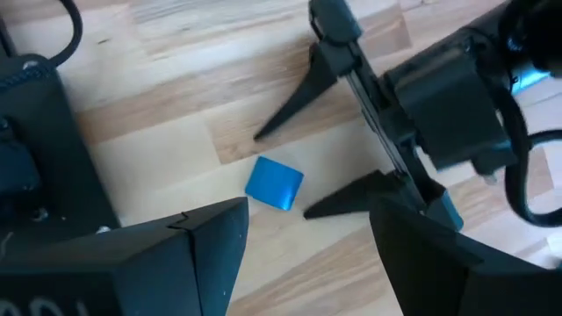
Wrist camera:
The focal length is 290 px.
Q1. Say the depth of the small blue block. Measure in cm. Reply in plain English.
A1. About 21.0 centimetres.

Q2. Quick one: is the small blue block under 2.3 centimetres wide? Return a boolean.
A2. false

